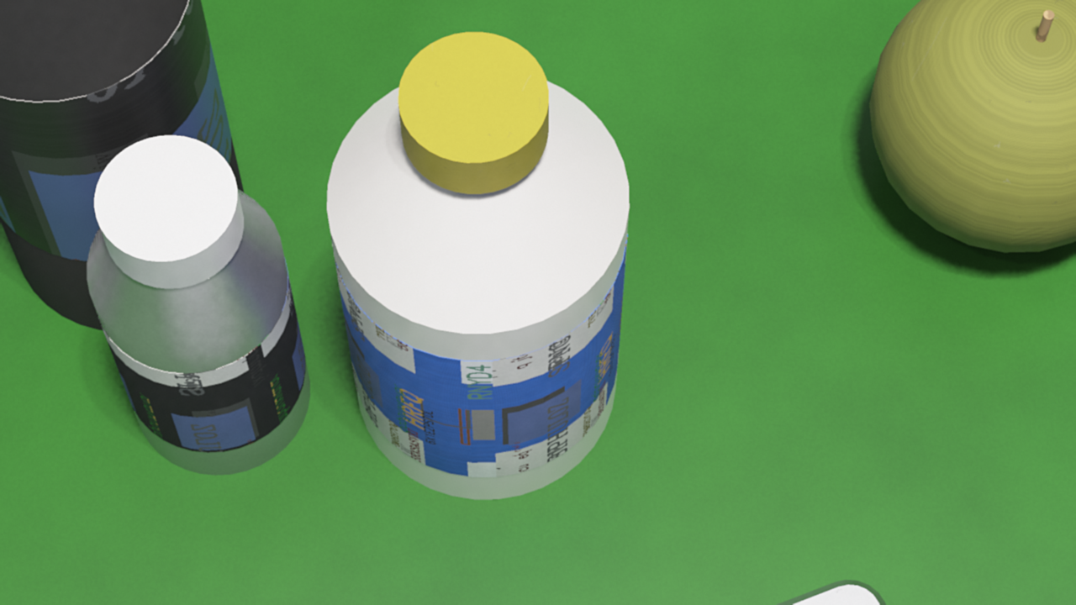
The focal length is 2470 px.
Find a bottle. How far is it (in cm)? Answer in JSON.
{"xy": [481, 269], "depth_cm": 50.6}
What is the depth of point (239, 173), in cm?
63.9
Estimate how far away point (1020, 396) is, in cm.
61.2
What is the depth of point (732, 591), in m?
0.590
